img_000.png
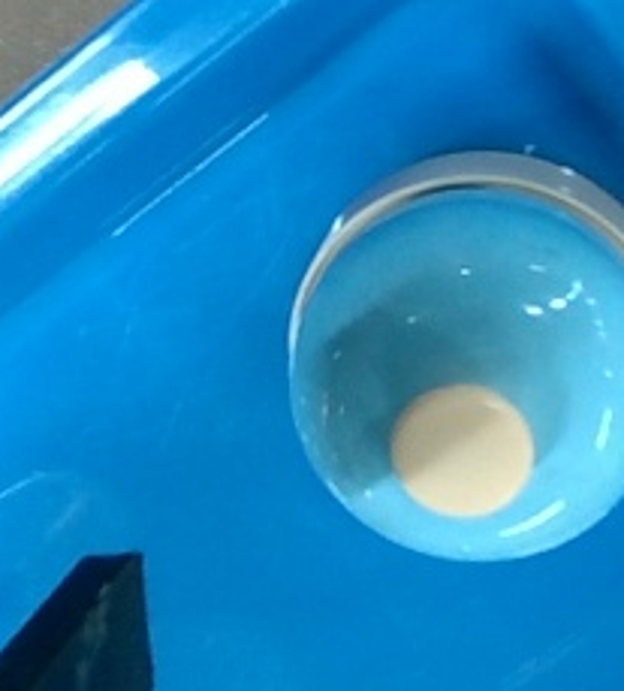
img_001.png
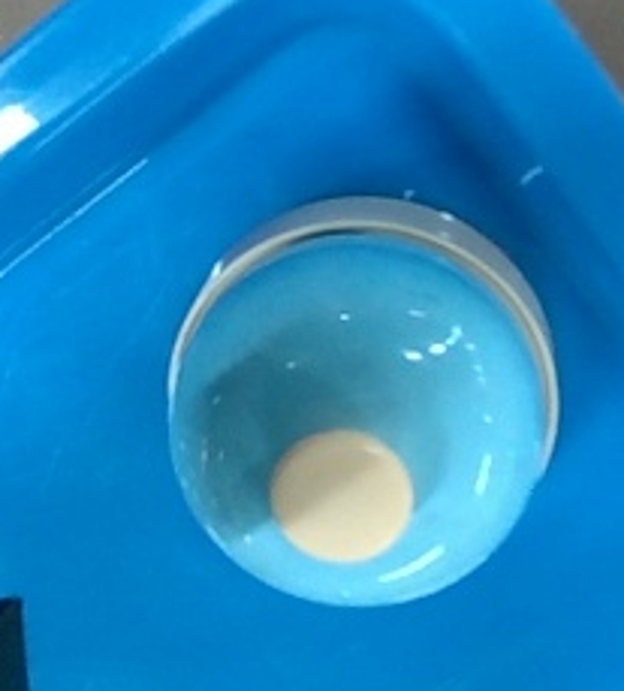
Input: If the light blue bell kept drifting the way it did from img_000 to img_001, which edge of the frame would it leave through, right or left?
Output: left
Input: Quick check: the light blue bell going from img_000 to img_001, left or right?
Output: left
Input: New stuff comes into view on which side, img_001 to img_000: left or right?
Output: left
